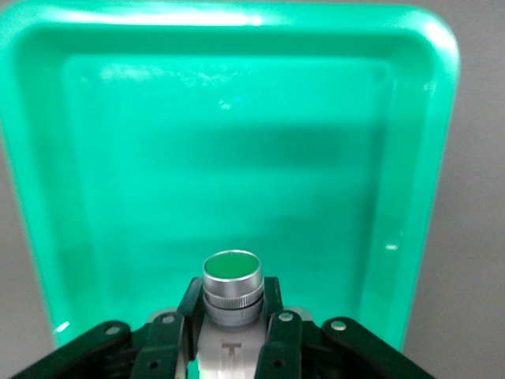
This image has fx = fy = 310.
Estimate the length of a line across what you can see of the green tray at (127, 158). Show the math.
Physical size ~ 26.1 cm
Edges: (12, 171), (437, 176)
Size in the image = sqrt((437 - 12)**2 + (176 - 171)**2) = 425 px
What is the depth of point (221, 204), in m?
0.227
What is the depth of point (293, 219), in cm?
23.1
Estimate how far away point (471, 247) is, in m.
0.245
